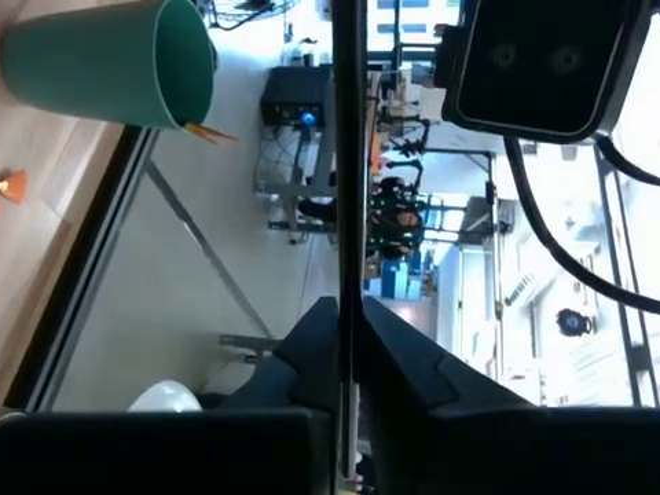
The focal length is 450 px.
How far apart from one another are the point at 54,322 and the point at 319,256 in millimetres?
5352

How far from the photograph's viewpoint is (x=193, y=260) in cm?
249.0

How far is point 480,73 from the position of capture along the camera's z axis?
0.150m

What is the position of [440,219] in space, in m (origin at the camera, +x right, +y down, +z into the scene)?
(1.121, -0.286, 4.603)

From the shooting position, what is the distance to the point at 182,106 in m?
0.322

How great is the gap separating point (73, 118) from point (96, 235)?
0.098 m

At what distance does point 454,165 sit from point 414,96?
81.8 centimetres

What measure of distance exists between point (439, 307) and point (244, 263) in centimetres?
233.2

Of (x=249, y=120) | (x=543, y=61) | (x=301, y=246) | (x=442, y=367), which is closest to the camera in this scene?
(x=442, y=367)

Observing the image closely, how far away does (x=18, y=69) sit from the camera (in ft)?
0.931

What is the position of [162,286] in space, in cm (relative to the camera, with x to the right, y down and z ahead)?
(-82.7, 19.4, 218.2)

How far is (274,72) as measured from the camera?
138.97 inches

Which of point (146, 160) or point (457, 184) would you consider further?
point (457, 184)

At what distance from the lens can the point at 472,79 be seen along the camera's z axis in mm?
151

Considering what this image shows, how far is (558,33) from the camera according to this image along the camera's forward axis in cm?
13.9

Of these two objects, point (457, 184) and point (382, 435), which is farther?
point (457, 184)

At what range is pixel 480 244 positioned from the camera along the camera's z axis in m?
4.762

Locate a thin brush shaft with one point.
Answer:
(345,179)
